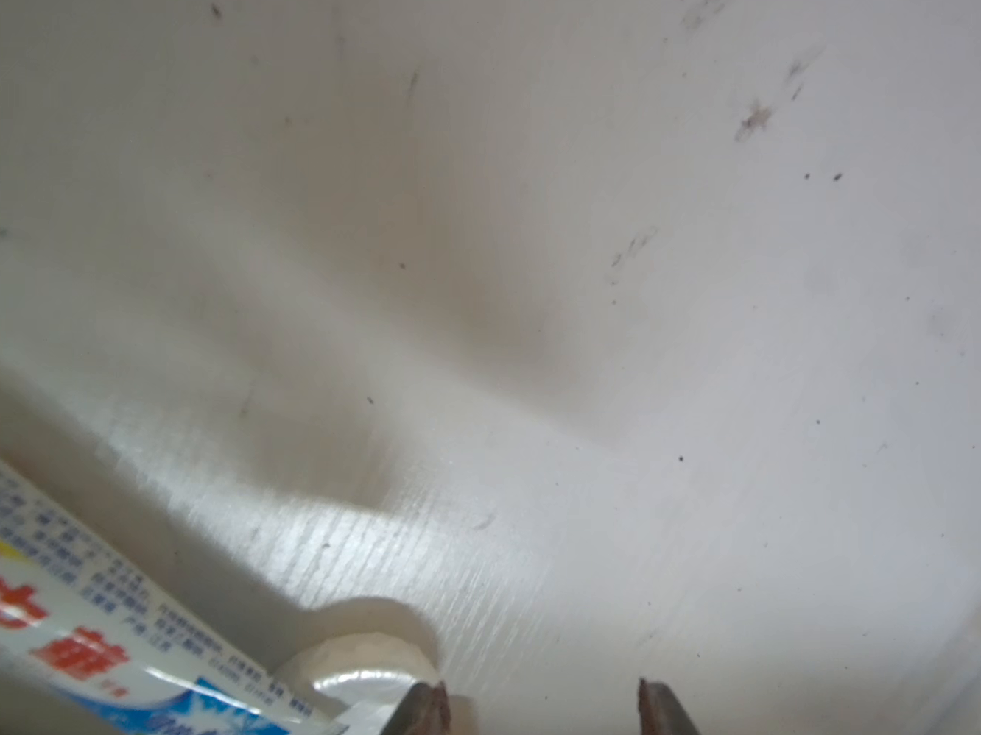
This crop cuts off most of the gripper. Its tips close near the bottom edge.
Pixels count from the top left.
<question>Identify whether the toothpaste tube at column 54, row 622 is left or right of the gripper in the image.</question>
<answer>left</answer>
